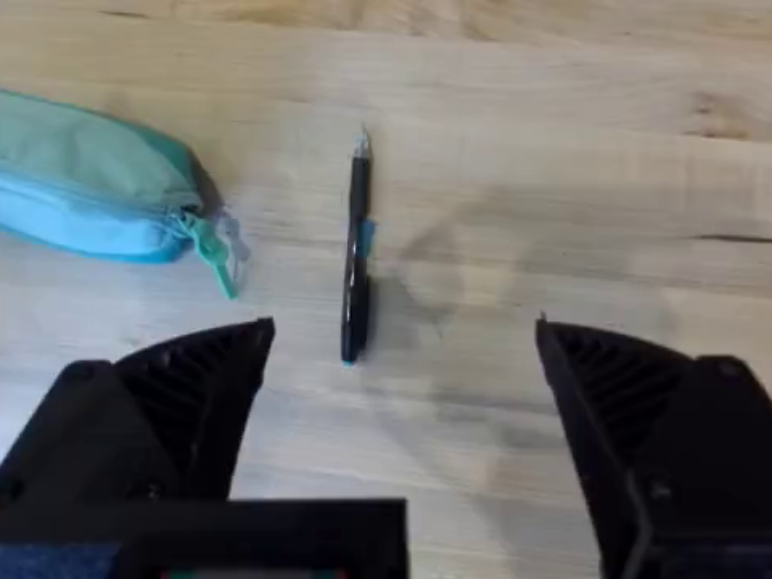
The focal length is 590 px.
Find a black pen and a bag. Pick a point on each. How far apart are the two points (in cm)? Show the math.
Black pen: at (357, 282), depth ~ 36.9 cm
Bag: at (47, 169), depth ~ 29.7 cm
Offset in the image plane ~ 16.2 cm
Depth offset = 36.9 - 29.7 = 7.2 cm
Straight-line distance = sqrt(offset in the image plane**2 + depth offset**2) = sqrt(16.2**2 + 7.2**2) = 17.7 cm
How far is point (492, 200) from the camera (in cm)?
36.5
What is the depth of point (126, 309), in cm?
39.0
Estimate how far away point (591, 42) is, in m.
0.354
